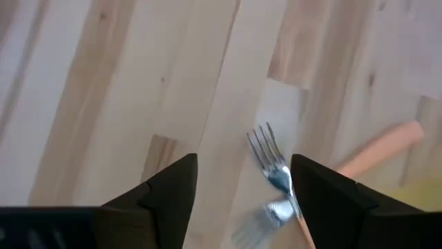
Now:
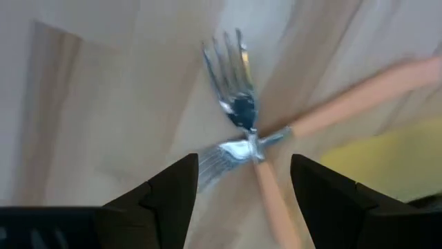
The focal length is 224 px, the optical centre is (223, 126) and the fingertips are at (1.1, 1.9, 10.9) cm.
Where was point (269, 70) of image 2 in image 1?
[293, 145]
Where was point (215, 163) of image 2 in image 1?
[263, 221]
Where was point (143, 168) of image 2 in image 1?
[210, 231]
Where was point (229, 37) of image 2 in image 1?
[263, 128]
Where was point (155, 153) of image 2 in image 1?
[218, 217]
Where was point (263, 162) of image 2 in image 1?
[301, 216]
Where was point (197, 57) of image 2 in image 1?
[244, 143]
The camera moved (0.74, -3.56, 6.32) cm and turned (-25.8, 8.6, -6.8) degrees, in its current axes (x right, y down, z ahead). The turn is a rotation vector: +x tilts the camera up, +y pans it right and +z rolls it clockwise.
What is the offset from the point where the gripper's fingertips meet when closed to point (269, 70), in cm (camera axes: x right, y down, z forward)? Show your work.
In image 1: (293, 145)
Lens distortion: small
Without the rotation = (293, 145) rotated by (25.8, -8.6, 6.8) degrees = (263, 48)
Parallax in y = 48 - 70 = -22 px
Pixels from centre = 48 - 126 = -78 px
Depth = (focal length * move down - pixels from centre * move ahead) / parallax = (224 * (-3.56) - (-78) * 6.32) / (-22) = (-797.44 - (-492.96)) / (-22) = -304.48 / (-22) = 13.8 cm
Right of the camera = (x - centre x) * depth / focal length = (269 - 223) * 13.8 / 224 = 2.8 cm
Down from the camera = (y - centre y) * depth / focal length = (70 - 126) * 13.8 / 224 = -3.5 cm
Offset = (right, down, depth) - fingertips = (2.8, -3.5, 13.8) - (1.1, 1.9, 10.9) = (1.7, -5.4, 2.9) cm
Between the fingers? no
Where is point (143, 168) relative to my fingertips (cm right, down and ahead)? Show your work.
In image 1: (210, 231)
Lens distortion: small
Without the rotation = (210, 231) rotated by (25.8, -8.6, 6.8) degrees = (172, 120)
Parallax in y = 120 - 168 = -48 px
Pixels from centre = 120 - 126 = -6 px
Depth = (focal length * move down - pixels from centre * move ahead) / parallax = (224 * (-3.56) - (-6) * 6.32) / (-48) = (-797.44 - (-37.92)) / (-48) = -759.52 / (-48) = 15.8 cm
Right of the camera = (x - centre x) * depth / focal length = (143 - 223) * 15.8 / 224 = -5.6 cm
Down from the camera = (y - centre y) * depth / focal length = (168 - 126) * 15.8 / 224 = 3.0 cm
Offset = (right, down, depth) - fingertips = (-5.6, 3.0, 15.8) - (1.1, 1.9, 10.9) = (-6.7, 1.1, 4.9) cm
Between the fingers? no
